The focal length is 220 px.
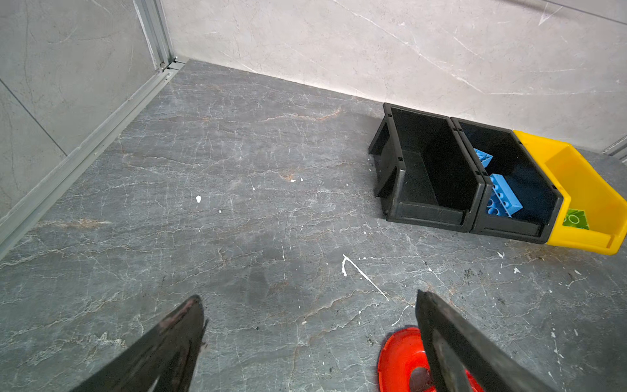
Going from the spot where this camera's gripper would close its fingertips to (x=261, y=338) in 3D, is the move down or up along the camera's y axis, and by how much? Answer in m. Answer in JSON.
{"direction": "down", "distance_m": 0.089}

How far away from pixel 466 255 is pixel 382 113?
0.311 m

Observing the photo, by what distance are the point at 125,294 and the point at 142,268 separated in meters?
0.025

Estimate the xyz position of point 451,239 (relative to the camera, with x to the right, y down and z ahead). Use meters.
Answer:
(0.205, 0.075, 0.324)

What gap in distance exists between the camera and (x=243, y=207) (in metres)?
0.295

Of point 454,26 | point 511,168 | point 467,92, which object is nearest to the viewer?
point 511,168

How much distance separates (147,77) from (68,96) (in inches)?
7.15

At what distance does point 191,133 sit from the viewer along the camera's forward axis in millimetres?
356

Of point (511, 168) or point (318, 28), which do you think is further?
point (318, 28)

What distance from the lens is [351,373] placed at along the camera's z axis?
21.1 centimetres

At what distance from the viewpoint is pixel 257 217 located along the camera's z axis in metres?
0.290

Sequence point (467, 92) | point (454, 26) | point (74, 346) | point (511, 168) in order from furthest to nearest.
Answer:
point (467, 92) > point (454, 26) > point (511, 168) > point (74, 346)

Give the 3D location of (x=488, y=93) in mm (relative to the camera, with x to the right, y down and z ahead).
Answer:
(422, -208, 526)

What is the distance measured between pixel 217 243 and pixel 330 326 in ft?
0.507

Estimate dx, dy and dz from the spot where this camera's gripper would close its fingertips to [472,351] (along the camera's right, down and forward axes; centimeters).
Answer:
(4.8, -0.4, -2.8)

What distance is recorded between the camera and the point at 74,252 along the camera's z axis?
0.229m

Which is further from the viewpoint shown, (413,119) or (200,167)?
(413,119)

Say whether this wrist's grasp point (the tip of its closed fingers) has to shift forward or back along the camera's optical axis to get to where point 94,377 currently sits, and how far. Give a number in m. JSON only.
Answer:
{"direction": "back", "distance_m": 0.039}

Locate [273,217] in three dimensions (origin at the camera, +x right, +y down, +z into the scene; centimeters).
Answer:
(-5.4, 3.9, 29.5)

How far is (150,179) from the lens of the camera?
29.5 cm

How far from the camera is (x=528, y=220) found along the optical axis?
336 millimetres

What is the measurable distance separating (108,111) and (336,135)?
0.424 meters

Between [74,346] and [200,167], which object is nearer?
[74,346]

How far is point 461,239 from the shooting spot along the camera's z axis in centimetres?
32.7

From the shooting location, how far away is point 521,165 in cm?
35.4

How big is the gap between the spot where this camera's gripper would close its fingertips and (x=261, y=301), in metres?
0.163

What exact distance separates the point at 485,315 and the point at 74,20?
682mm
